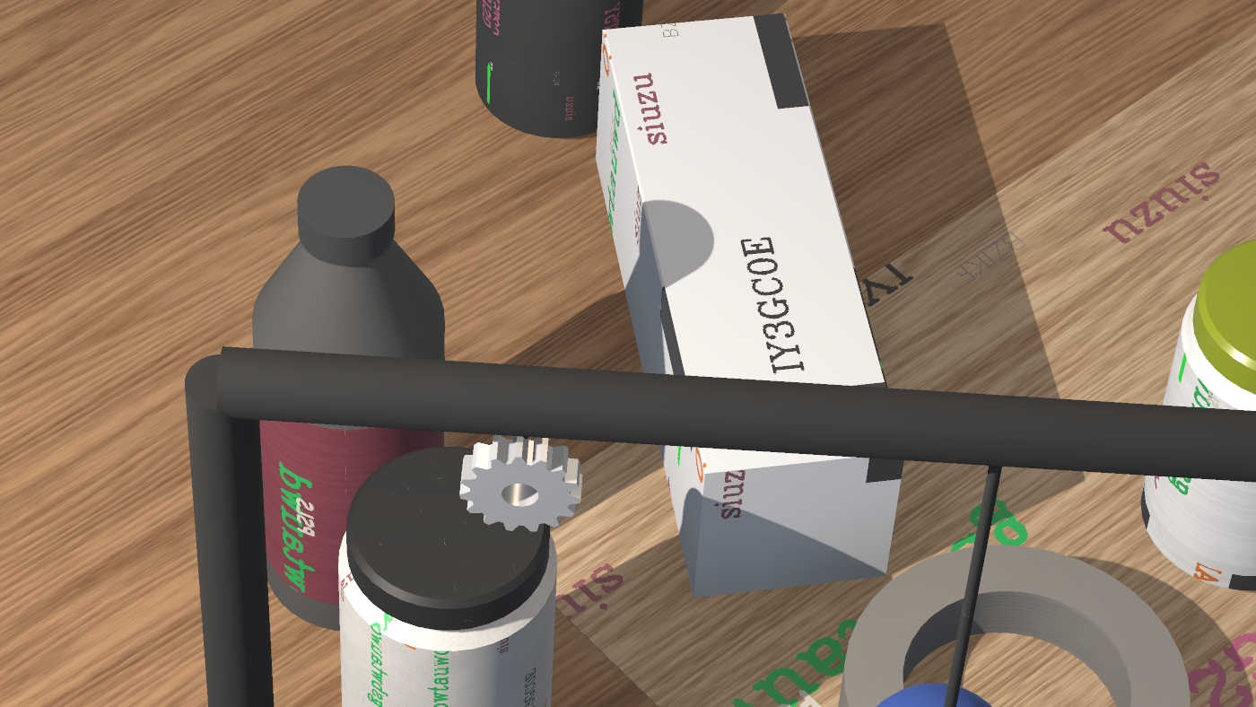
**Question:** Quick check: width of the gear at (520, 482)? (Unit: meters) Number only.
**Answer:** 0.028

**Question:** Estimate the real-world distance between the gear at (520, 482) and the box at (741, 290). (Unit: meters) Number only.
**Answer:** 0.424

